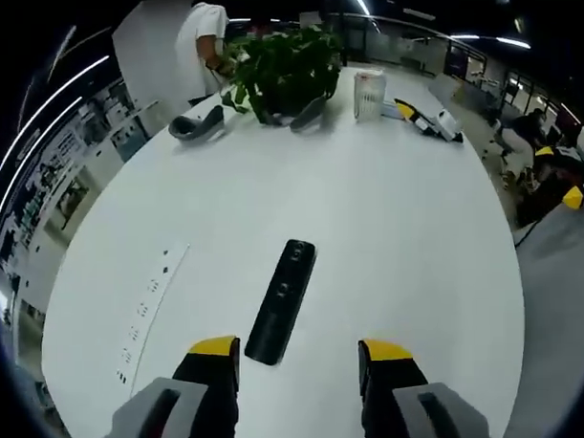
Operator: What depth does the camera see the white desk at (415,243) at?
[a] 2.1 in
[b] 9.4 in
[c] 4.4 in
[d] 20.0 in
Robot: b
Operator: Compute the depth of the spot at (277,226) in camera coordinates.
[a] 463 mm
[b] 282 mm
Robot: b
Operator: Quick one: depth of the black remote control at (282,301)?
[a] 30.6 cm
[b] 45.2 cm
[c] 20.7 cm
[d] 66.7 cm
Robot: c
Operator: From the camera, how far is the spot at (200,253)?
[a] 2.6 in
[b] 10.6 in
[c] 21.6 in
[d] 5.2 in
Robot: b
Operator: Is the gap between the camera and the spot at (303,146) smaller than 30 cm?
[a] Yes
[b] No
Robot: b
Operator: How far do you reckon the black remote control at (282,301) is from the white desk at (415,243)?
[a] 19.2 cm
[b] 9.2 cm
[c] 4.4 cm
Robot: a
